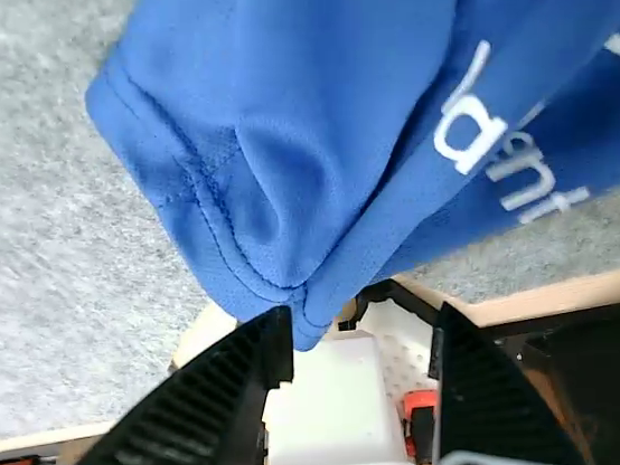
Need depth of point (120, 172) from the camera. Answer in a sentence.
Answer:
The distance from the camera to point (120, 172) comes out to 16.4cm.
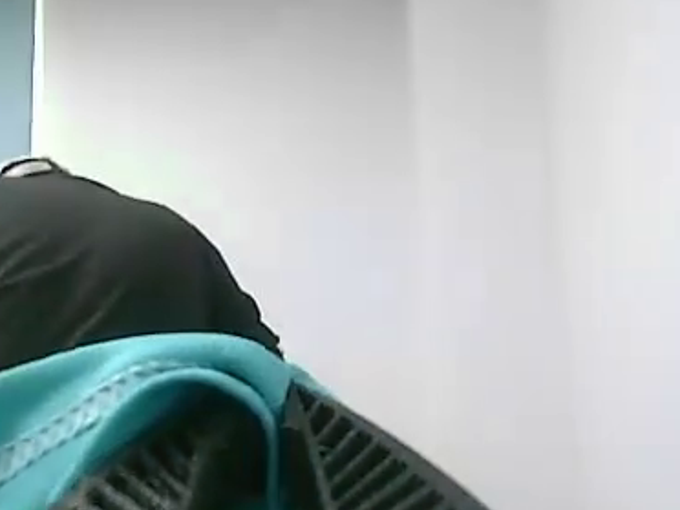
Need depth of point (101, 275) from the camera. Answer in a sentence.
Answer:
The distance from the camera to point (101, 275) comes out to 81.0cm.
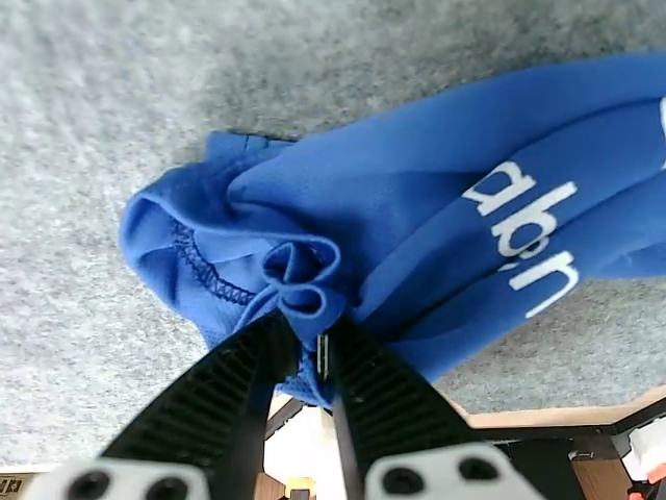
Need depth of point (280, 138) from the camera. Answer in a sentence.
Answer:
The distance from the camera to point (280, 138) comes out to 14.9cm.
